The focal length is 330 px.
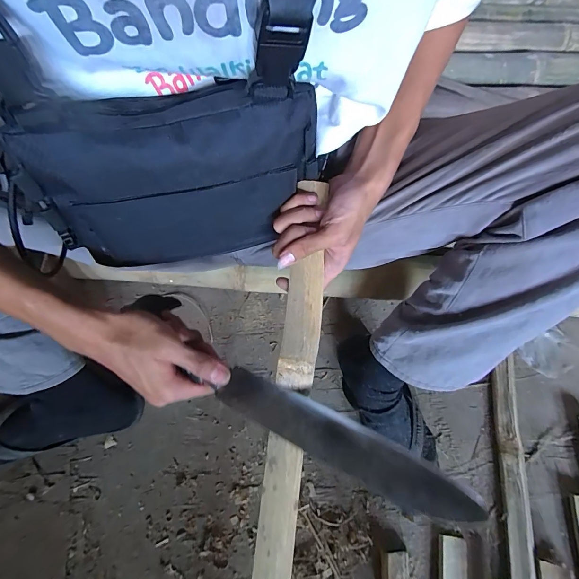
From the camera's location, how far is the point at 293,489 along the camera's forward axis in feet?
0.986

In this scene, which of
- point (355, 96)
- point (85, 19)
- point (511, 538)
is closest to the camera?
point (85, 19)

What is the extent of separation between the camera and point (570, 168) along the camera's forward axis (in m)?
0.230

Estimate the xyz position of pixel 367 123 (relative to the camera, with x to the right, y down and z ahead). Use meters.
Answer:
(0.072, -0.153, 0.300)

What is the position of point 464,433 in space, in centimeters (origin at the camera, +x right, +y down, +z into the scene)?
(27.0, 22.0, 51.9)

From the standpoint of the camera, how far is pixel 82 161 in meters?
0.250

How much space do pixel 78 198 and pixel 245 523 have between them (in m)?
0.471

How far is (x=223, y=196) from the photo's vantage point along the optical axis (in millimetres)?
289

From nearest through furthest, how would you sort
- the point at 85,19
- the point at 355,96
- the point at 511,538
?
the point at 85,19
the point at 355,96
the point at 511,538

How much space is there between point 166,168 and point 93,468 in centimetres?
48.7

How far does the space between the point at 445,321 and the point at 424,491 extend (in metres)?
0.167

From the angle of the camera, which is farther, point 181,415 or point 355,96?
point 181,415

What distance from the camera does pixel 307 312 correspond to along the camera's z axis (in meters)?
0.312

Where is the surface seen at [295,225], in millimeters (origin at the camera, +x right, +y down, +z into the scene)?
(6, -61, 314)

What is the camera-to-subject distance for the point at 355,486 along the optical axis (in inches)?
19.74

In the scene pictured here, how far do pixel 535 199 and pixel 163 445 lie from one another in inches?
22.13

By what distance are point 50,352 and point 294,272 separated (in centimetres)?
35.1

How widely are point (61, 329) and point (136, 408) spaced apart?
301 mm

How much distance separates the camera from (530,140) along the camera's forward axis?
0.245 meters

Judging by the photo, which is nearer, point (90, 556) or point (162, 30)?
point (162, 30)

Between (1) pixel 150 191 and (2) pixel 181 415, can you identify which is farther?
(2) pixel 181 415

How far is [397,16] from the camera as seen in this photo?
211 mm

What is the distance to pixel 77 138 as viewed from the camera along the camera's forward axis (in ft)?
0.788
